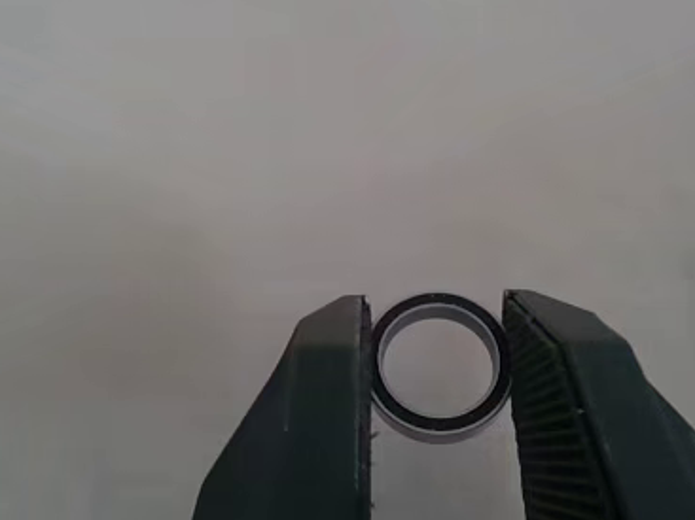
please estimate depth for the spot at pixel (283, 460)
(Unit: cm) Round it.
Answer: approx. 7 cm
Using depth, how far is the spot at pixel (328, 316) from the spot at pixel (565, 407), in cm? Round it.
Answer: approx. 3 cm
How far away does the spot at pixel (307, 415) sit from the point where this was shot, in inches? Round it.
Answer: approx. 3 in
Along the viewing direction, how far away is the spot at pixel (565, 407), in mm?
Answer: approx. 71 mm
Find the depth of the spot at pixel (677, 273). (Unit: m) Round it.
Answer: approx. 0.14 m
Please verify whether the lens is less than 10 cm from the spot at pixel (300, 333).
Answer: yes
